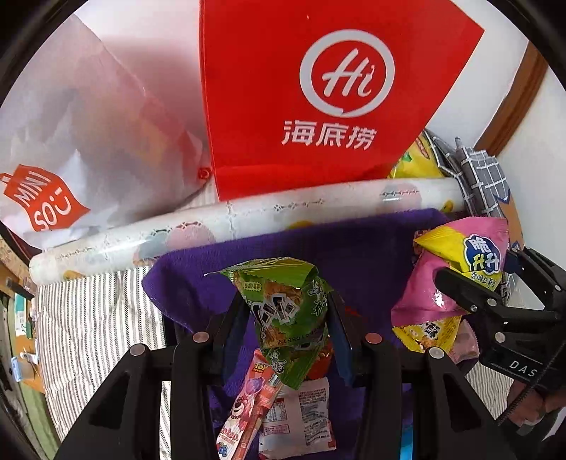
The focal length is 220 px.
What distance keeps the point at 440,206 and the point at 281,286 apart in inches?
11.18

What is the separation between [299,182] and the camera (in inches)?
9.18

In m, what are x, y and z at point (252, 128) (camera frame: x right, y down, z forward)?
(-0.030, -0.095, 0.165)

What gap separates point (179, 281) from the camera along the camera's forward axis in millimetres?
166

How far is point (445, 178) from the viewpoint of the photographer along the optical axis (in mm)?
276

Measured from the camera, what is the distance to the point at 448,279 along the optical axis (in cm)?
11.6

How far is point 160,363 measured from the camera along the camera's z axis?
0.063 metres

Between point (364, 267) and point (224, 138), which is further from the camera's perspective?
point (364, 267)

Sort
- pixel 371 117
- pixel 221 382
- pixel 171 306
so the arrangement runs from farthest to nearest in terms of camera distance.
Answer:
pixel 371 117 > pixel 171 306 > pixel 221 382

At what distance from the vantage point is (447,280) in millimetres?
117

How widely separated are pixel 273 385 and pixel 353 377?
0.100 metres

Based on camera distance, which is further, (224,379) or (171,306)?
(171,306)

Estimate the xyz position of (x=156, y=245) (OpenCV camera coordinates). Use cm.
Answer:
(-11.1, 0.3, 16.0)

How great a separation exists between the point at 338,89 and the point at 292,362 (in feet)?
0.643

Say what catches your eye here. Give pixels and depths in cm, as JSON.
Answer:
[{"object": "purple cloth", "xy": [354, 248], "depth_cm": 22.4}, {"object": "green snack packet", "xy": [287, 311], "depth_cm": 9.2}, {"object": "red paper bag", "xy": [318, 88], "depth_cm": 14.1}, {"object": "long white roll", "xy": [230, 219], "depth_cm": 17.7}, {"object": "white packet", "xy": [301, 414], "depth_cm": 12.9}, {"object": "pink strawberry packet", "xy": [244, 407], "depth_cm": 11.7}]

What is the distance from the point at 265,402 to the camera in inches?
5.05

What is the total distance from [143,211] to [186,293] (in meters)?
0.086

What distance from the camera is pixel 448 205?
26.4cm
